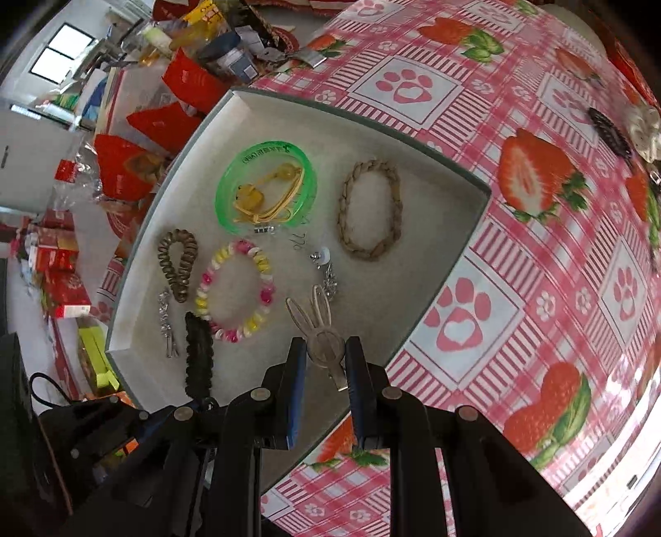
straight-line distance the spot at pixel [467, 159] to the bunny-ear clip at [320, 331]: 14.7 cm
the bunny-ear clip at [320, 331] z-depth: 12.8 cm
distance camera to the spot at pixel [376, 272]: 14.9 cm
